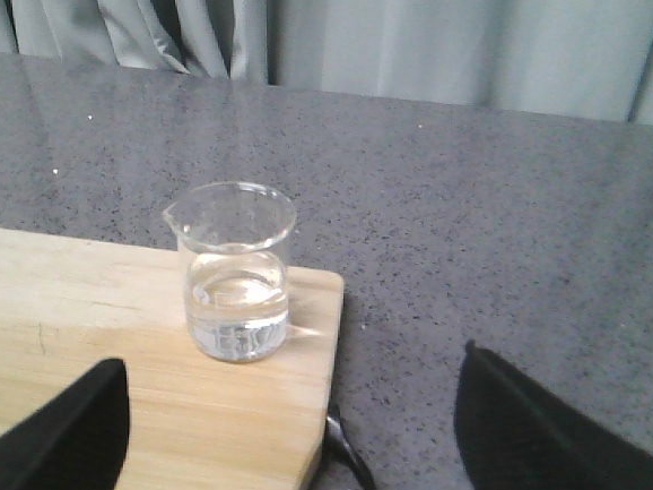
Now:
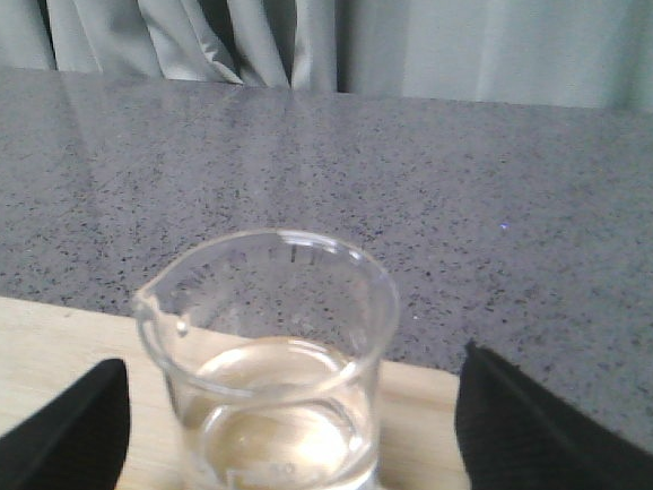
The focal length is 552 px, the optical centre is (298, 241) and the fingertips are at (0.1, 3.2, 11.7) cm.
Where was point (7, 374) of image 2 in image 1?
[57, 277]
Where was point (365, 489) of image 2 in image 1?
[282, 324]
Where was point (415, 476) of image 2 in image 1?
[309, 319]
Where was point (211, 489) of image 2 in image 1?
[206, 305]
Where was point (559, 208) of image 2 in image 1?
[421, 179]
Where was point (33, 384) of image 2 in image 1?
[76, 282]
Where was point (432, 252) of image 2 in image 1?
[332, 208]
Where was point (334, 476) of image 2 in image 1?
[264, 305]
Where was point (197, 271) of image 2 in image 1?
[191, 204]
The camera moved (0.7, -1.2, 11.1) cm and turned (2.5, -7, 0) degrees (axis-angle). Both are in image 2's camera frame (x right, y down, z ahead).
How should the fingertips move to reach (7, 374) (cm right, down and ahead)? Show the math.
Match in image 1: (57, 277)
Lens distortion: small
Corrected for the turn = (57, 277) rotated by (-2.5, 7, 0) degrees = (133, 299)
Disparity in x = 133 - 7 = 126 px
Pixels from centre = 133 - 298 = -165 px
Depth = (focal length * move right - pixels from centre * move ahead) / disparity = (552 * 0.7 - (-165) * 11.1) / 126 = (386.4 - (-1831.5)) / 126 = 2217.9 / 126 = 17.6 cm
Right of the camera = (x - centre x) * depth / focal length = (7 - 298) * 17.6 / 552 = -9.3 cm
Down from the camera = (y - centre y) * depth / focal length = (374 - 241) * 17.6 / 552 = 4.2 cm
From the fingertips = (right, down, depth) - fingertips = (-9.3, 4.2, 17.6) - (0.1, 3.2, 11.7) = (-9.4, 1.0, 5.9) cm
Between the fingers? no
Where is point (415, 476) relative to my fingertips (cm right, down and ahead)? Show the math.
Match in image 1: (309, 319)
Lens distortion: small
Corrected for the turn = (309, 319) rotated by (-2.5, 7, 0) degrees = (377, 345)
Disparity in y = 345 - 476 = -131 px
Pixels from centre = 345 - 241 = 104 px
Depth = (focal length * move down - pixels from centre * move ahead) / disparity = (552 * (-1.2) - 104 * 11.1) / (-131) = (-662.4 - 1154.4) / (-131) = -1816.8 / (-131) = 13.9 cm
Right of the camera = (x - centre x) * depth / focal length = (415 - 298) * 13.9 / 552 = 2.9 cm
Down from the camera = (y - centre y) * depth / focal length = (476 - 241) * 13.9 / 552 = 5.9 cm
From the fingertips = (right, down, depth) - fingertips = (2.9, 5.9, 13.9) - (0.1, 3.2, 11.7) = (2.8, 2.7, 2.2) cm
Between the fingers? no
